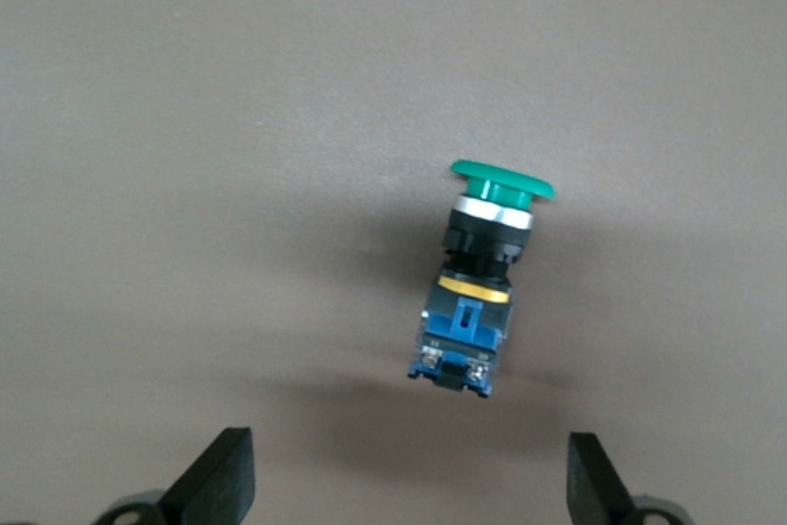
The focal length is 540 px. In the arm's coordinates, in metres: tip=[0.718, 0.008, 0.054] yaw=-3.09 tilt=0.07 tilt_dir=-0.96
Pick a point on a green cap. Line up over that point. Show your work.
Green cap: pixel (502, 186)
Where the gripper would land: (429, 388)
Error right in the picture ≈ 0.028 m
Error up in the picture ≈ 0.079 m
Picture right, in the arm's axes = (cos(yaw), sin(yaw)) = (cos(-3.09), sin(-3.09)) = (-0.999, -0.052)
Picture up, in the arm's axes = (-sin(yaw), cos(yaw)) = (0.052, -0.999)
Move = error right × picture right + error up × picture up = 0.028 × (-0.999, -0.052) + 0.079 × (0.052, -0.999) = (-0.024, -0.080) m
Goal = tip + move = (0.718, 0.008) + (-0.024, -0.080) = (0.694, -0.072) m
Length of the move = √((-0.024)² + (-0.080)²) = 0.084 m
Lined up before the move (within 0.02 m)? 0.084 ≥ 0.02, so no
